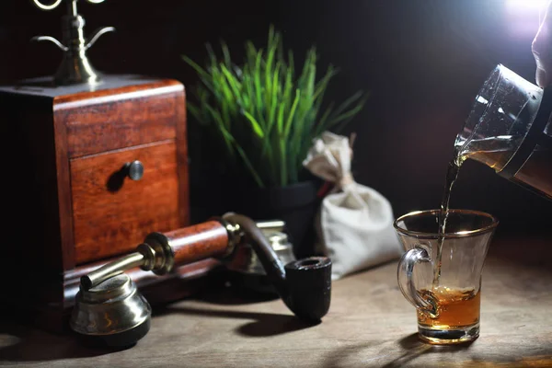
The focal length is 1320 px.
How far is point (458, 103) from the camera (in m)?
1.352
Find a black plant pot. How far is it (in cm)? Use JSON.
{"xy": [284, 210], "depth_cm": 125.3}
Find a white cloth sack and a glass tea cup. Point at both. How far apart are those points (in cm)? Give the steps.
White cloth sack: pixel (349, 212), depth: about 127.8 cm
Glass tea cup: pixel (447, 276), depth: about 105.9 cm
Offset across the image: about 8.1 cm
Depth offset = 127.8 - 105.9 = 21.9 cm
Straight-line distance = sqrt(offset across the image^2 + depth offset^2) = sqrt(8.1^2 + 21.9^2) = 23.3 cm
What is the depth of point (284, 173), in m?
1.254
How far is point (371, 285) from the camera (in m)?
1.232
